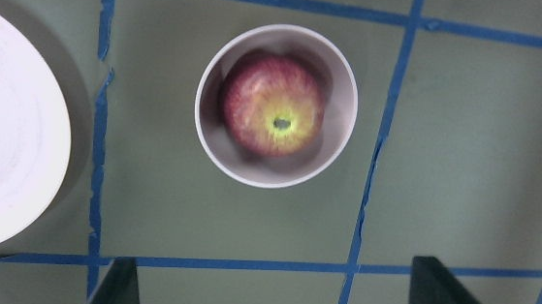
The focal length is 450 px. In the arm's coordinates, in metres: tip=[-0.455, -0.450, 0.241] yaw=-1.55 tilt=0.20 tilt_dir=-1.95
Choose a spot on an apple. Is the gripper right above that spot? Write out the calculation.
Apple: pixel (271, 100)
Spot straight below the gripper: (215, 148)
Gap right in the picture ≈ 0.037 m
Gap up in the picture ≈ 0.036 m
Picture right, in the arm's axes = (cos(yaw), sin(yaw)) = (cos(-1.55), sin(-1.55)) = (0.021, -1.000)
Picture up, in the arm's axes = (-sin(yaw), cos(yaw)) = (1.000, 0.021)
Move = gap right × picture right + gap up × picture up = 0.037 × (0.021, -1.000) + 0.036 × (1.000, 0.021) = (0.037, -0.036) m
New position = tip + move = (-0.455, -0.450) + (0.037, -0.036) = (-0.418, -0.486) m
Length of the move = √(0.037² + (-0.036)²) = 0.052 m
Lined up (within 0.02 m)? 0.052 ≥ 0.02, so no
